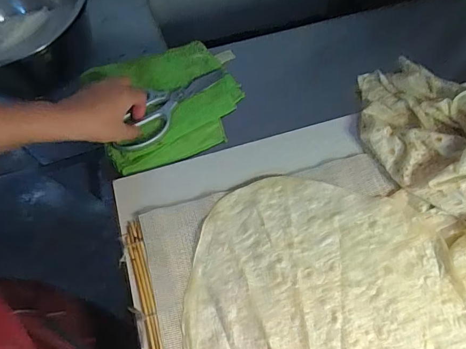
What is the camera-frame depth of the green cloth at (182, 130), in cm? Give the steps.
Edges: (105, 145), (236, 106)
Actual size parallel to the image plane ≈ 21.6 cm
Size in pixels = √((236 − 105)² + (145 − 106)²) = 137 px
Focal length ≈ 370 px
Distance from the camera = focal length × actual size / size in pixels = 370 × 21.6 / 137 = 58.3 cm
